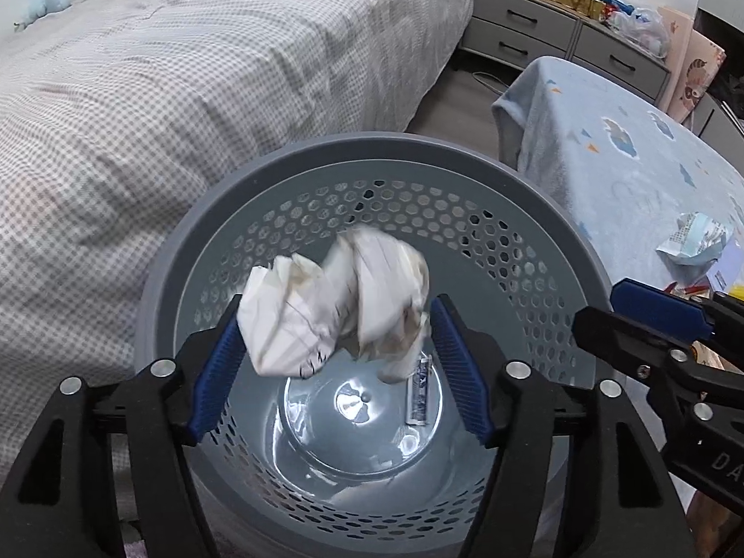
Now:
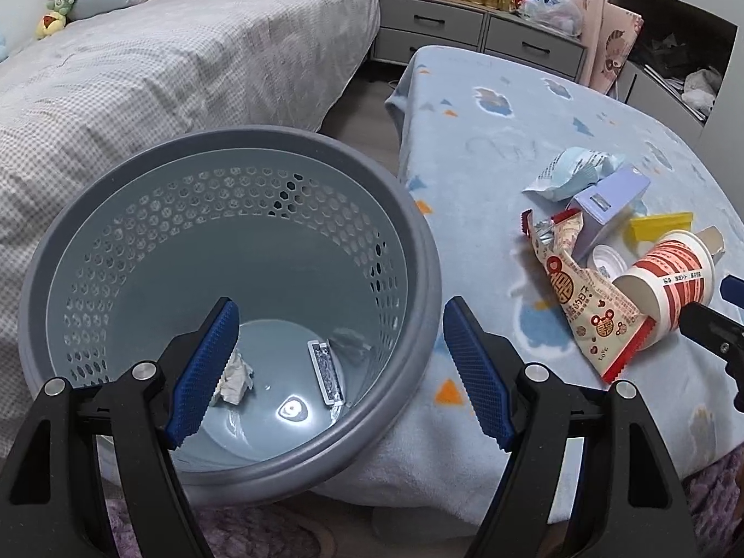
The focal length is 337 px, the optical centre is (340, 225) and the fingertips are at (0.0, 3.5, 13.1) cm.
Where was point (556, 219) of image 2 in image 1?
[688, 291]
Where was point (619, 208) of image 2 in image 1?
[730, 286]
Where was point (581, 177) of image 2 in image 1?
[709, 252]
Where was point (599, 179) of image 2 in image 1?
[719, 254]
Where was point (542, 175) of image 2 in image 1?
[673, 237]
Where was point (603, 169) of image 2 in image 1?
[721, 243]
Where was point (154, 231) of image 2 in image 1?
[288, 240]
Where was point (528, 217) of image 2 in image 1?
[673, 289]
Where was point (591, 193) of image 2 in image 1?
[715, 270]
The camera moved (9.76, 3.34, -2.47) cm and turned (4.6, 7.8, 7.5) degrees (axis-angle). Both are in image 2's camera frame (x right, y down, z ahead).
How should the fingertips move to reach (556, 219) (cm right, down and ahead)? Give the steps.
Match in image 1: (688, 291)
Lens distortion: too large to triangulate
Depth by eye ≈ 20.0 cm
Right of the camera ≈ 15.1 cm
Down from the camera ≈ -0.4 cm
Offset = (right, down, depth) − fingertips = (15.1, -0.4, 20.0) − (0.0, 3.5, 13.1) = (15.1, -3.9, 6.9) cm
Between the fingers? no
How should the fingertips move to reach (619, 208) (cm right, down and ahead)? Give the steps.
Match in image 1: (730, 286)
Lens distortion: too large to triangulate
Depth by eye ≈ 18.9 cm
Right of the camera ≈ 21.0 cm
Down from the camera ≈ -1.2 cm
Offset = (right, down, depth) − fingertips = (21.0, -1.2, 18.9) − (0.0, 3.5, 13.1) = (21.0, -4.7, 5.8) cm
Between the fingers? no
